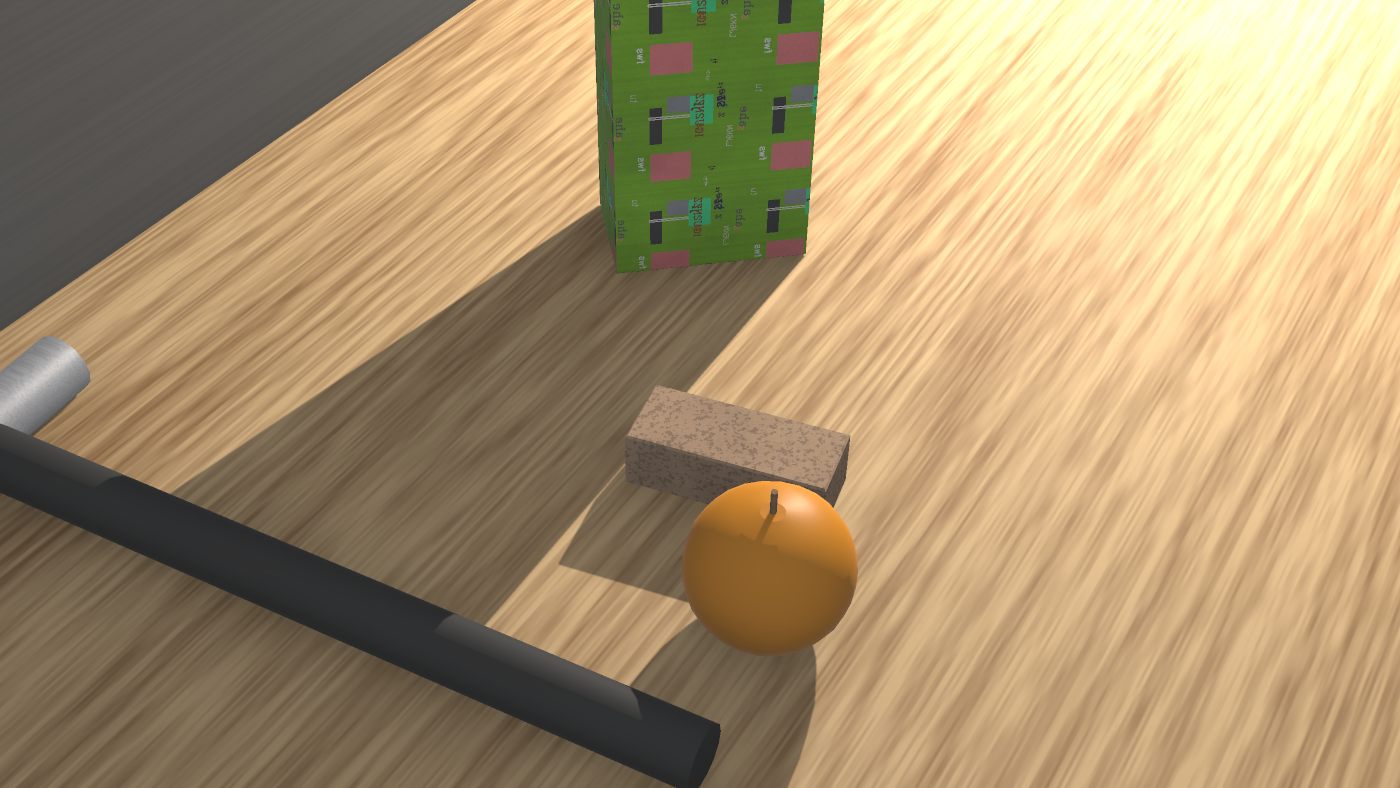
How far is it from the box at pixel 728,449 over to pixel 13,428?
A. 80.1cm
B. 28.3cm
C. 40.1cm
D. 56.7cm

B.

Which of the two, the box at pixel 728,449 or pixel 1164,175, is further from the camera?
A. the box at pixel 728,449
B. pixel 1164,175

B.

Say the depth of pixel 389,27.
A. 191.0cm
B. 88.3cm

B.

Estimate how far from the lens pixel 748,205 is.
A. 74.8cm
B. 123.6cm

A.

Can you tell if pixel 256,301 is closer to the camera than pixel 1089,773?
A. Yes
B. No

B.

